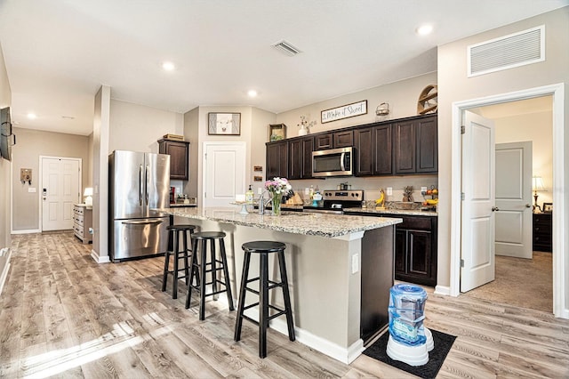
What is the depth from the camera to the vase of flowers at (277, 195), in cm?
297.9
